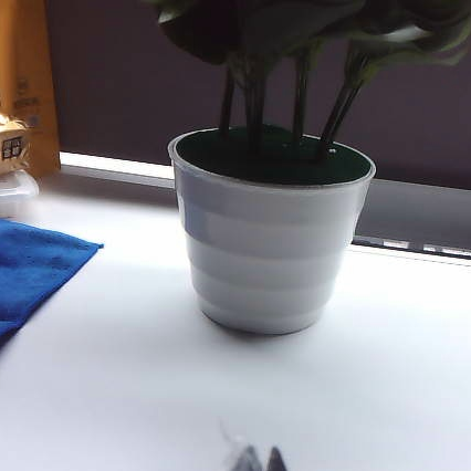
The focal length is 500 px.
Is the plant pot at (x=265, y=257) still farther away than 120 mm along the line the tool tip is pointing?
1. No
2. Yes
2
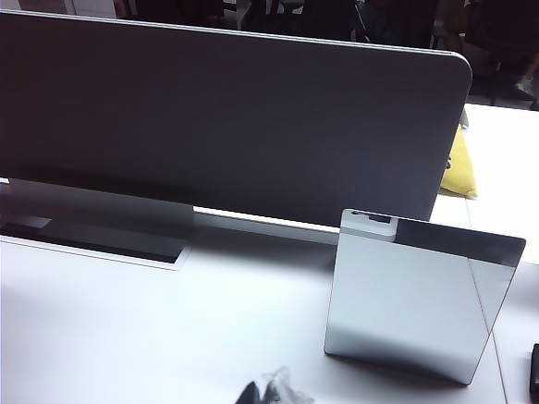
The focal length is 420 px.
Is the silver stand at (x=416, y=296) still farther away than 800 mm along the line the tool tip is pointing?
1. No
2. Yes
1
